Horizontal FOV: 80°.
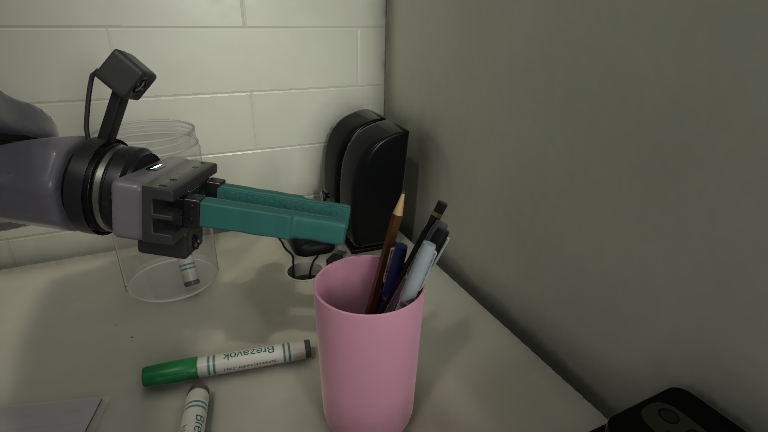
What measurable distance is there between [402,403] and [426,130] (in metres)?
0.357

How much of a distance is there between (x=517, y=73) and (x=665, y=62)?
142mm

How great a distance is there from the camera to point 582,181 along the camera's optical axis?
1.234 ft

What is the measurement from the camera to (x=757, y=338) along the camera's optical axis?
0.905ft

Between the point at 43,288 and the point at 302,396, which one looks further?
the point at 43,288

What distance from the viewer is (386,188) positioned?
0.574 metres

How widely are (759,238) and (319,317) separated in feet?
0.885

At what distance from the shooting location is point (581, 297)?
0.397 meters

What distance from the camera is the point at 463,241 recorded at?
1.814ft

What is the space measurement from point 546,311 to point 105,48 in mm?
550

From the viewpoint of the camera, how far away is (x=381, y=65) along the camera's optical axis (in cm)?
66.4

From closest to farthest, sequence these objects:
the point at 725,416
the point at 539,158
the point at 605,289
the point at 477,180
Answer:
the point at 725,416 < the point at 605,289 < the point at 539,158 < the point at 477,180

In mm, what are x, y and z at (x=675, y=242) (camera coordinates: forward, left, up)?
(313, -198, -18)

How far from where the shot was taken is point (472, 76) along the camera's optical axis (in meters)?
0.486

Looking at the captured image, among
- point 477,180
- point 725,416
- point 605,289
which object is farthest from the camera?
point 477,180

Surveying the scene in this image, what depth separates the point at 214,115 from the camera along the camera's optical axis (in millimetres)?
594

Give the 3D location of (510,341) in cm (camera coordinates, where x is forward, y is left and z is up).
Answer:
(45.1, -12.4, -12.3)

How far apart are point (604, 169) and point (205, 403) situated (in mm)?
358

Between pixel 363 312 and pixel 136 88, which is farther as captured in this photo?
pixel 363 312

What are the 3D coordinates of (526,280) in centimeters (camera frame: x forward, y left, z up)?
(45.9, -14.2, -6.4)

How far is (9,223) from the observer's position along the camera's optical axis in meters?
0.344

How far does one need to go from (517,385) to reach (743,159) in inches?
9.48

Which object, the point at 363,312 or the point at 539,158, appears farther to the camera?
the point at 539,158
